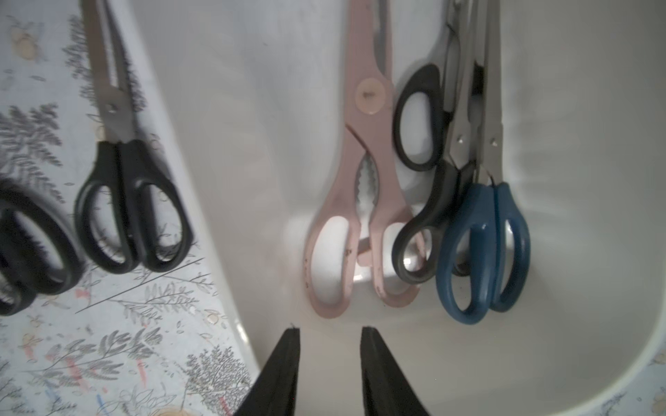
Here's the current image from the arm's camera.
lateral gap from the jaws to the black scissors @ column 126, row 169: Left 4.6 inches
lateral gap from the jaws to the dark blue scissors @ column 489, row 208: Right 3.2 inches
the black scissors @ column 126, row 169 along-axis distance ahead of gripper: 2.5 inches
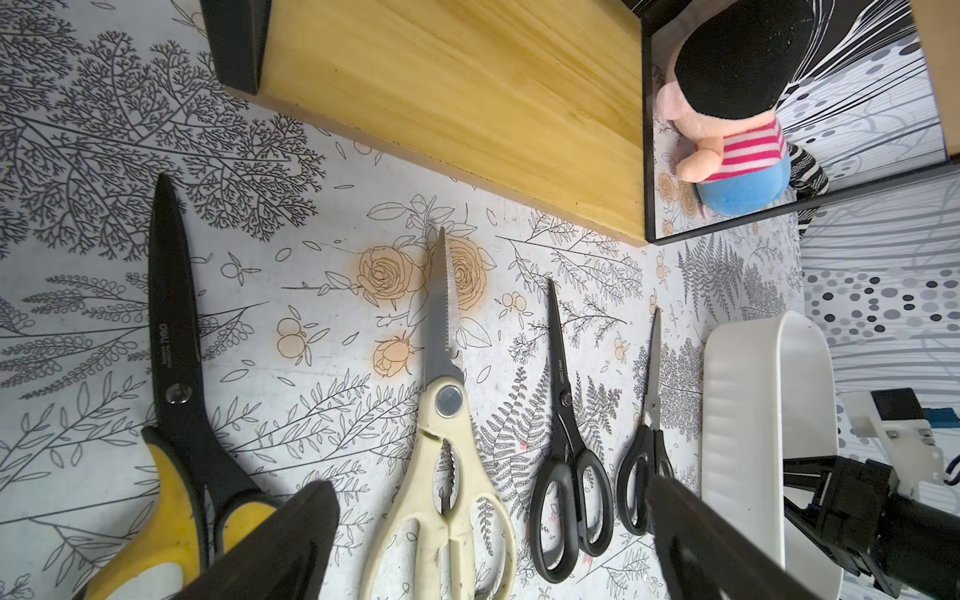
lateral gap from the jaws to the black scissors @ column 648, row 459: Right 5.1 inches
lateral gap from the jaws to the yellow-black scissors @ column 195, row 465: Left 4.0 inches
the yellow-black scissors @ column 195, row 465 along-axis distance ahead of gripper: 0.7 inches
